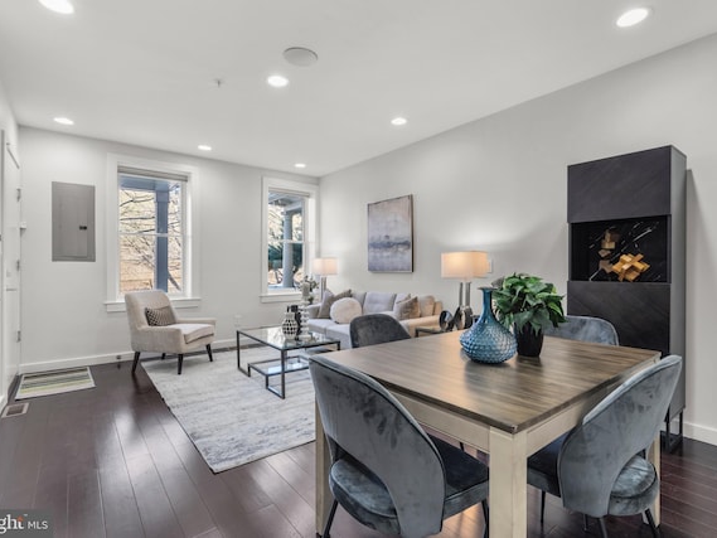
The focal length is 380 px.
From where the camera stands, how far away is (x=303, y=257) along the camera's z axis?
654cm

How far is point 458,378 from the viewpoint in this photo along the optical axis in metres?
1.31

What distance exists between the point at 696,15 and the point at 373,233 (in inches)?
148

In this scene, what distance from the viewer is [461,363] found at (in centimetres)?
151

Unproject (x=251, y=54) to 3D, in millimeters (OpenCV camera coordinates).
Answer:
(-769, -1544, 2798)

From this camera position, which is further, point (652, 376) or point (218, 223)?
point (218, 223)

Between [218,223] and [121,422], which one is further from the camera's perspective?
[218,223]

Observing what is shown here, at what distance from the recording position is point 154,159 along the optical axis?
505cm

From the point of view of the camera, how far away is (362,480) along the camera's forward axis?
1.22 meters

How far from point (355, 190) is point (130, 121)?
2.91 m

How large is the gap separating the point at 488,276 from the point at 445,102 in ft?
5.74

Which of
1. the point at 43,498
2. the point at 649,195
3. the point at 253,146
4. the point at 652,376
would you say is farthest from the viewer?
the point at 253,146

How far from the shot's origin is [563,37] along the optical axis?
8.27 feet

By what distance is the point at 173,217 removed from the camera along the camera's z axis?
211 inches

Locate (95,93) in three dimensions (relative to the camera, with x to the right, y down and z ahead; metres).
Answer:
(-2.32, -1.54, 3.46)

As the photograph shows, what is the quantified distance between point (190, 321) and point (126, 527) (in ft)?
10.1

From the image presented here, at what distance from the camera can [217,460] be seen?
2342 mm

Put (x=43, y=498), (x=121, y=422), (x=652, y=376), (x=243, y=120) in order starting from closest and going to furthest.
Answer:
(x=652, y=376), (x=43, y=498), (x=121, y=422), (x=243, y=120)

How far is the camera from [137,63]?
9.63ft

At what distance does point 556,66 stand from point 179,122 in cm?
361

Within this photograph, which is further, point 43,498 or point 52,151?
point 52,151

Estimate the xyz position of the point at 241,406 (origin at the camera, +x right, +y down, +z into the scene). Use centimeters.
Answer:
(-97, 114, 322)

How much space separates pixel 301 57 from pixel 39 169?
3.54 metres
